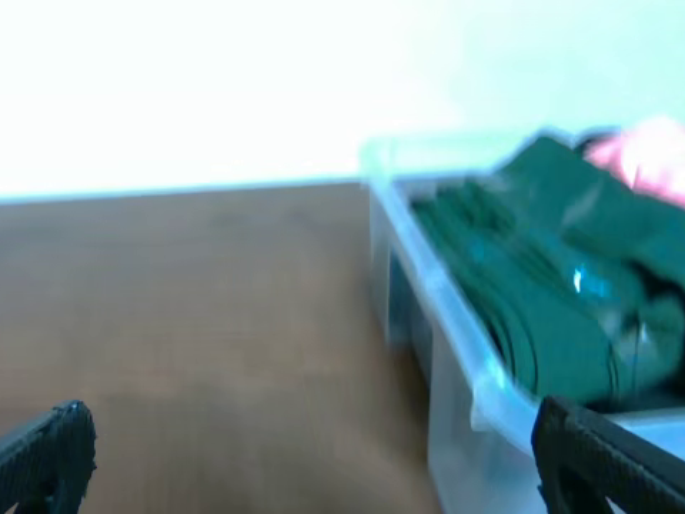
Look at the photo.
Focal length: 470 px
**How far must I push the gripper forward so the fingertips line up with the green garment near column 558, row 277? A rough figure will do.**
0.11 metres more.

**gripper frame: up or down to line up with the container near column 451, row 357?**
For pointing at the container near column 451, row 357, the required vertical shift in the end effector's frame is down.

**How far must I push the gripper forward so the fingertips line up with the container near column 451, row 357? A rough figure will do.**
0.07 metres more.

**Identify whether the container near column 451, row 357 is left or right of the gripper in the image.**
The answer is right.

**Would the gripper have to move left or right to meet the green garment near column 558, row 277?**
My answer: right.

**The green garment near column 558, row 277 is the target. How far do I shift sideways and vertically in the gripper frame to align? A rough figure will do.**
You'd move 0.11 metres to the right and 0.03 metres down.

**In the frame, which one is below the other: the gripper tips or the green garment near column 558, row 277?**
In the frame, the gripper tips are below the green garment near column 558, row 277.

